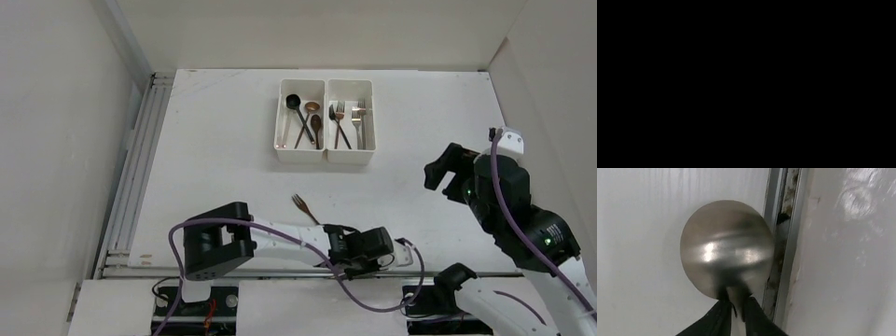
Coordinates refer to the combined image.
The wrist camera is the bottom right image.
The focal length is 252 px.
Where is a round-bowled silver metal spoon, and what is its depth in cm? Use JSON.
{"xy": [726, 252], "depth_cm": 12.4}
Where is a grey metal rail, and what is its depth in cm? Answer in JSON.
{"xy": [797, 214], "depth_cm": 13.2}
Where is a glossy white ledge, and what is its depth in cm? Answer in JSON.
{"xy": [860, 245], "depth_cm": 13.1}
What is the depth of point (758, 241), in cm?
12.7
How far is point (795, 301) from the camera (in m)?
0.14
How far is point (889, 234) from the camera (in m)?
0.13
